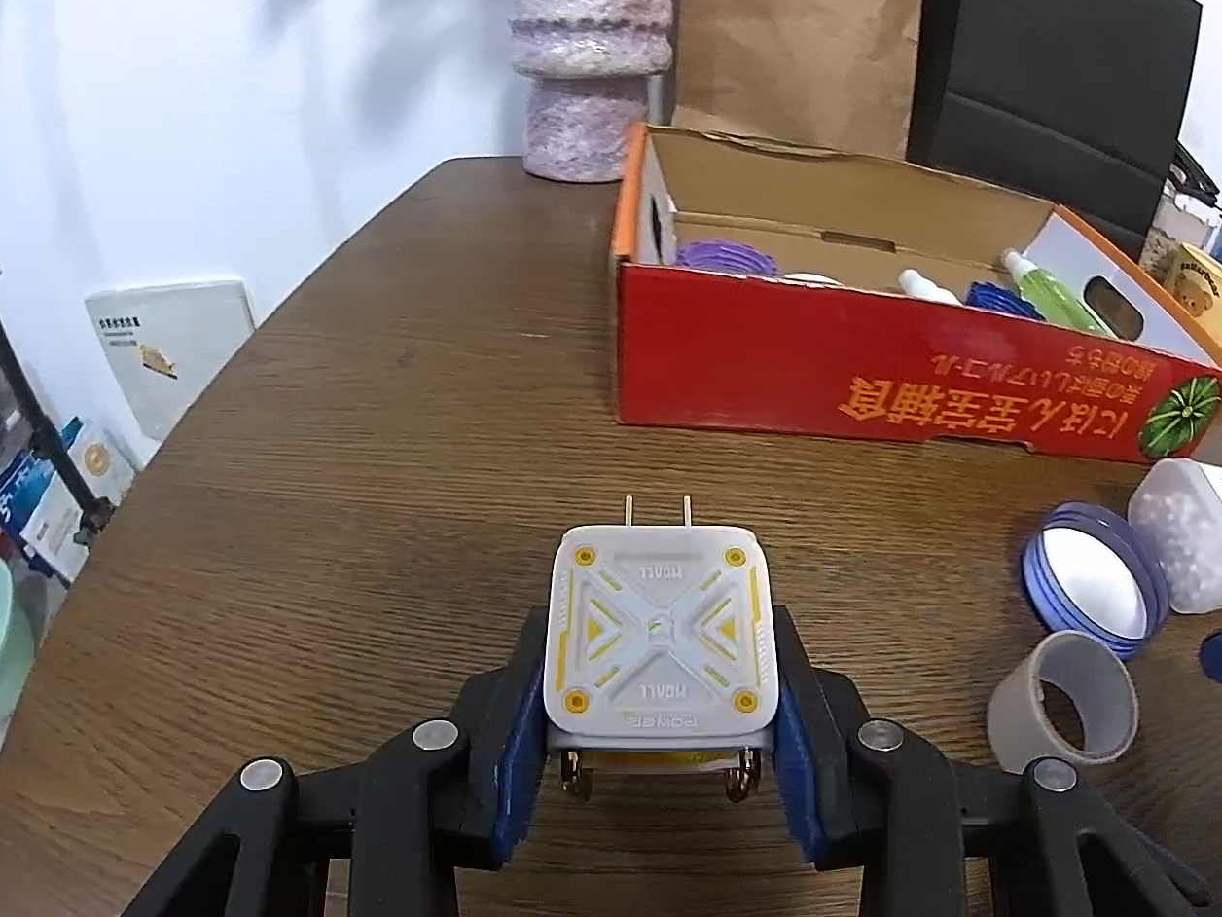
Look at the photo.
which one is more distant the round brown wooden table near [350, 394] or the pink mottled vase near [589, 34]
The pink mottled vase
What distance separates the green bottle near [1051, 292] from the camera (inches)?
Approx. 12.8 in
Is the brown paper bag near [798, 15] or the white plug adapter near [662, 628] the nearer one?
The white plug adapter
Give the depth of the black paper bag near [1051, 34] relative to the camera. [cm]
Approx. 30.7 cm
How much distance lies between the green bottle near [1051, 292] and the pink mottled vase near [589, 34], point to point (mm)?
Approx. 371 mm
